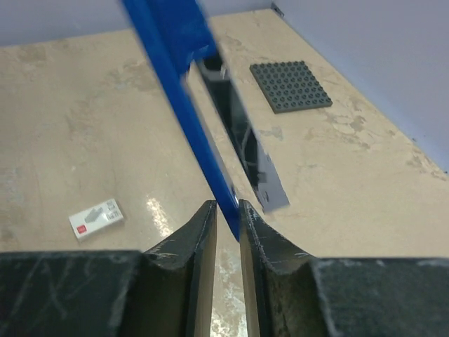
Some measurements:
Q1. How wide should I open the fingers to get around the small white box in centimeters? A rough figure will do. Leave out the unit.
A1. 3

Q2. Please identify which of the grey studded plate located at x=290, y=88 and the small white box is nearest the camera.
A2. small white box

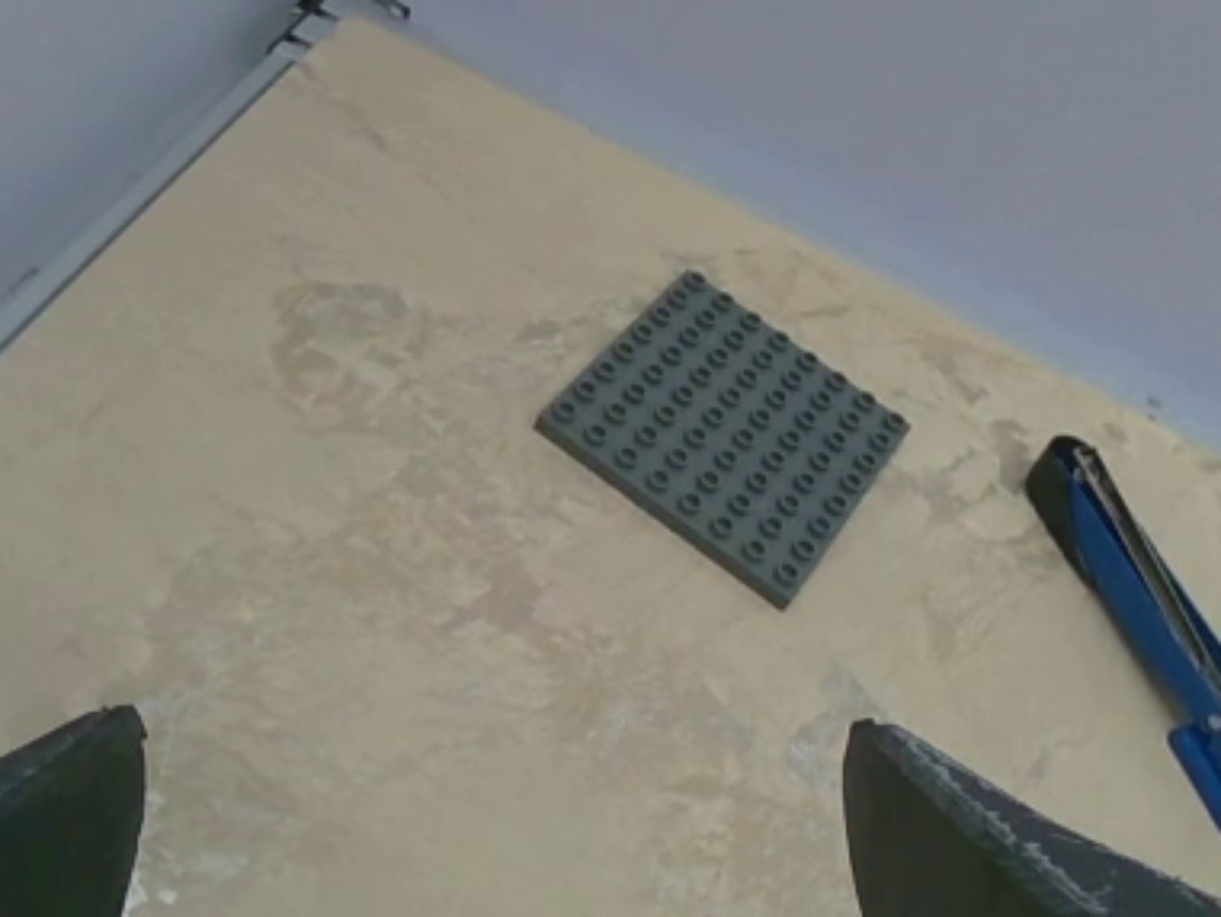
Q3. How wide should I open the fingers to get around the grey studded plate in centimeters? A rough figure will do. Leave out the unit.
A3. 12

